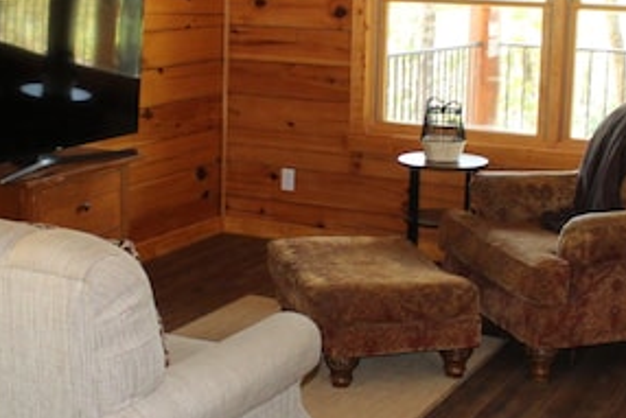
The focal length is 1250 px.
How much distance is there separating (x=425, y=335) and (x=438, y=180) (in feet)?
5.78

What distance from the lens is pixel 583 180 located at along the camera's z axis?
503 centimetres

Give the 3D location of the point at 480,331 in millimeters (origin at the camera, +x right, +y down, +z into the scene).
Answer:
(594, 434, 4496)

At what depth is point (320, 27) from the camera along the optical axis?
6.21 metres

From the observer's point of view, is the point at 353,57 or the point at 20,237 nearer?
the point at 20,237

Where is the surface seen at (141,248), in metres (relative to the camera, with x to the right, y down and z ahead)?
(-0.82, 0.19, 5.98)

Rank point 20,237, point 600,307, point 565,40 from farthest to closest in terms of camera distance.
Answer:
point 565,40, point 600,307, point 20,237

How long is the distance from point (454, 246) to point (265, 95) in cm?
181

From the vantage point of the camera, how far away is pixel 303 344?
9.81ft

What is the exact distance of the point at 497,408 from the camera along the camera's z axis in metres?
4.25

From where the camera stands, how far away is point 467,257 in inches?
192

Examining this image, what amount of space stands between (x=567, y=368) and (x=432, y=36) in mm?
2075

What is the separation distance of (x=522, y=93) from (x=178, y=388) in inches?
143

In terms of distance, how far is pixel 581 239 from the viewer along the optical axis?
439cm

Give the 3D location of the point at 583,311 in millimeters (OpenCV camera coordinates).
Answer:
(955, 362, 4488)

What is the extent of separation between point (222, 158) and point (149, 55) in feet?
2.93

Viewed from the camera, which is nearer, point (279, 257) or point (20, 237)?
point (20, 237)

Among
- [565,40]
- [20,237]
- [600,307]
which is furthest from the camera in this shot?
[565,40]

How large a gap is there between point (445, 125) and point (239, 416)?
9.94ft

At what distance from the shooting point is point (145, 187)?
598cm

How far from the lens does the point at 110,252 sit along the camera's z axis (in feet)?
7.95

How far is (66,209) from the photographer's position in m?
4.80

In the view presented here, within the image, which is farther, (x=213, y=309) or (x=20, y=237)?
(x=213, y=309)
